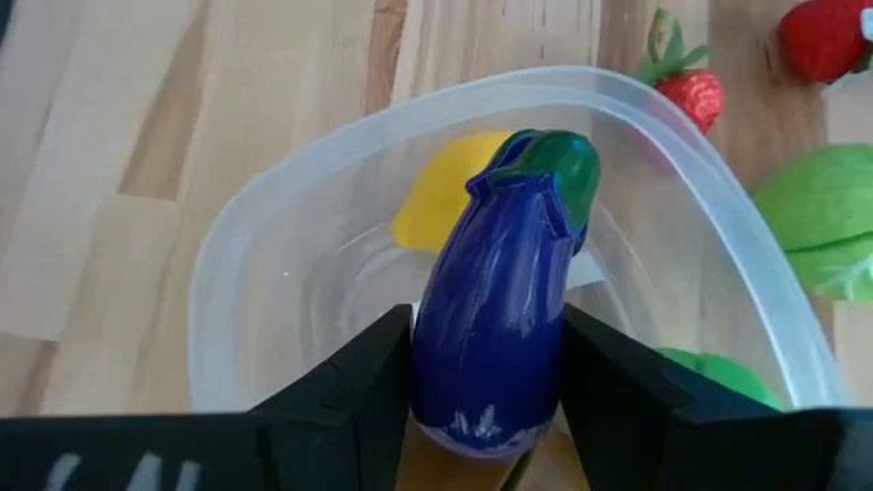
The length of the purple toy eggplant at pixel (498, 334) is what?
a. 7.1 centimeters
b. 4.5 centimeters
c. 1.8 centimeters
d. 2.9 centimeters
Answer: a. 7.1 centimeters
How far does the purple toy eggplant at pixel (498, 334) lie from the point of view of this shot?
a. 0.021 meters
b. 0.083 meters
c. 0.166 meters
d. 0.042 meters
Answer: b. 0.083 meters
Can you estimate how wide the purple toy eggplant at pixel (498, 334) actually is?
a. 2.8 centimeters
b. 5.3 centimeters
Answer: a. 2.8 centimeters
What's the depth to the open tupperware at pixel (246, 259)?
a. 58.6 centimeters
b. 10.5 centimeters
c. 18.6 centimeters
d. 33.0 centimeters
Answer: c. 18.6 centimeters
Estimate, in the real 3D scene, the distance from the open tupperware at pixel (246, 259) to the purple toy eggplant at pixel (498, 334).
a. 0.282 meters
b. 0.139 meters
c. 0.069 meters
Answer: b. 0.139 meters
